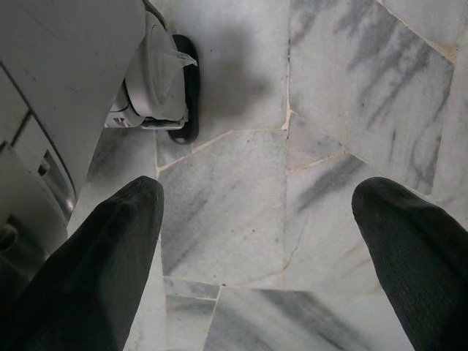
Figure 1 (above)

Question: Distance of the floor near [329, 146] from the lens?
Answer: 61.3 centimeters

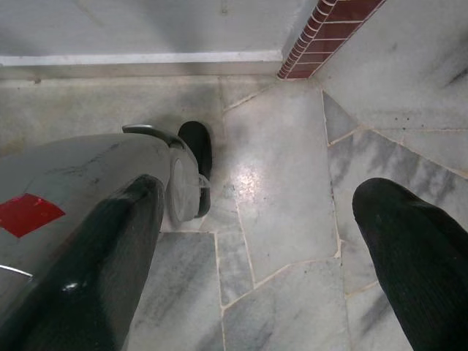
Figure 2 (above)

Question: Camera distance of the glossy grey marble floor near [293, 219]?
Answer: 63.5 centimeters

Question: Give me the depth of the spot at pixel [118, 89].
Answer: 61.6 centimeters

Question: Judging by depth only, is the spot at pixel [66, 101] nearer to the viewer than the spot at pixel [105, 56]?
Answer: no

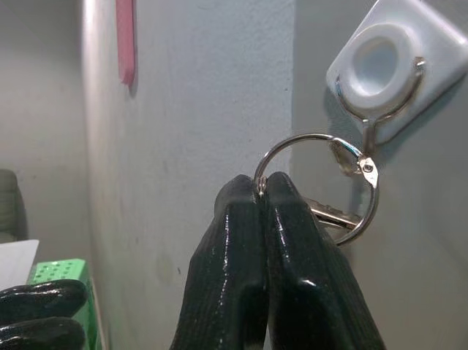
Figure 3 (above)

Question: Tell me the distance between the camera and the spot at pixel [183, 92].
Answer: 29.6 centimeters

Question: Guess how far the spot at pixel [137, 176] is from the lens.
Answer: 53.6 centimeters

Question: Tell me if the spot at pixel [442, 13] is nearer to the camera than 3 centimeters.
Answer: no

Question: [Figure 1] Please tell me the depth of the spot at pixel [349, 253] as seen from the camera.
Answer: 68.8 centimeters

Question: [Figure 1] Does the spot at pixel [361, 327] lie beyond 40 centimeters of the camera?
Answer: yes

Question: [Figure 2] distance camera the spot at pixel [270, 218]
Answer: 63.5 centimeters

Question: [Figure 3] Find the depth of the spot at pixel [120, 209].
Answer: 77.5 centimeters

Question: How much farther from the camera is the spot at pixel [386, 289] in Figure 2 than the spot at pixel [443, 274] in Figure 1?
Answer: 2.2 centimeters

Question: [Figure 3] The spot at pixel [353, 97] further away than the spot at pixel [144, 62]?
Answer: no

